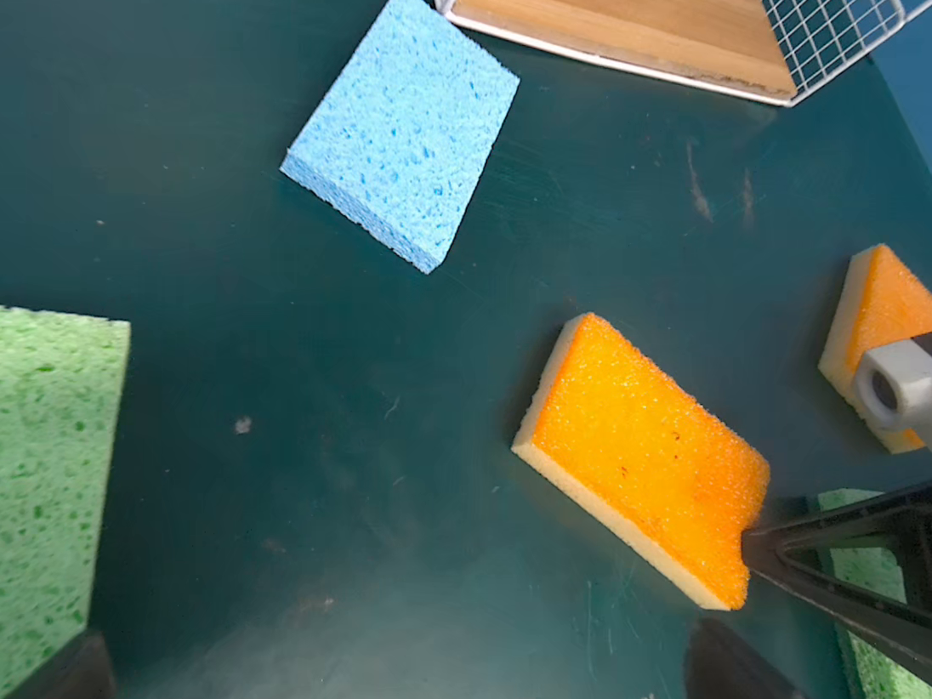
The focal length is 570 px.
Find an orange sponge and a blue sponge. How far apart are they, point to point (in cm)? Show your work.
Orange sponge: pixel (619, 436), depth ≈ 23.9 cm
Blue sponge: pixel (392, 146), depth ≈ 23.8 cm
Difference in the image plane ≈ 14.7 cm
Depth difference = 23.9 - 23.8 = 0.1 cm
Straight-line distance = √(difference in the image plane² + depth difference²) = √(14.7² + 0.1²) = 14.7 cm
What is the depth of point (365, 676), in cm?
18.6
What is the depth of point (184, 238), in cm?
20.7
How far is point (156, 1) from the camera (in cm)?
23.4
